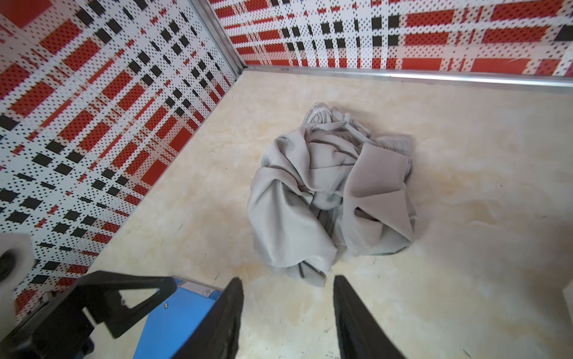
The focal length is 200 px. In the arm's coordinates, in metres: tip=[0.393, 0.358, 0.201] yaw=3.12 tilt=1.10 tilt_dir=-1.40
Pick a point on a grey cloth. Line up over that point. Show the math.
Grey cloth: pixel (325, 198)
Going straight down, the gripper lands at: (344, 308)
Gap right in the picture ≈ 0.003 m
Gap up in the picture ≈ 0.107 m
Picture right, in the arm's axes = (cos(yaw), sin(yaw)) = (cos(3.12), sin(3.12)) = (-1.000, 0.022)
Picture up, in the arm's axes = (-sin(yaw), cos(yaw)) = (-0.022, -1.000)
Move = gap right × picture right + gap up × picture up = 0.003 × (-1.000, 0.022) + 0.107 × (-0.022, -1.000) = (-0.005, -0.107) m
Target = tip + move = (0.393, 0.358) + (-0.005, -0.107) = (0.388, 0.251) m
Length of the move = √((-0.005)² + (-0.107)²) = 0.107 m
Lined up to begin with (within 0.02 m)? 0.107 ≥ 0.02, so no
